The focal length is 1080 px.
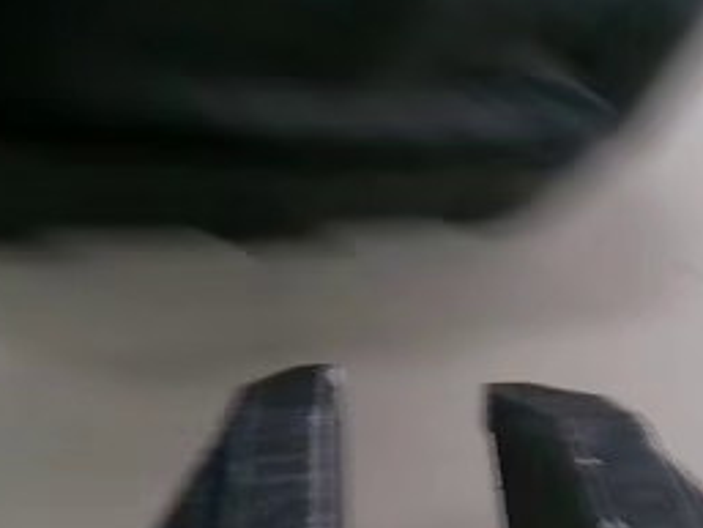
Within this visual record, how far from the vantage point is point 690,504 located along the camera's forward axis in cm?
7.8

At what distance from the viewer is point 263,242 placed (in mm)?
178

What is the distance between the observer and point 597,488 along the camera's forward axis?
0.08 m

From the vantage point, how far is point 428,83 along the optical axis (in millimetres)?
161

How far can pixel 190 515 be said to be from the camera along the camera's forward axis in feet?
0.26

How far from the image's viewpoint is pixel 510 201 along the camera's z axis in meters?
0.19

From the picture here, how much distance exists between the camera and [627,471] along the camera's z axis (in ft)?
0.27

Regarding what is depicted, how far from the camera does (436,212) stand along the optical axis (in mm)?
187

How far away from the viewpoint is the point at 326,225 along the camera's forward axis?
18.0 cm
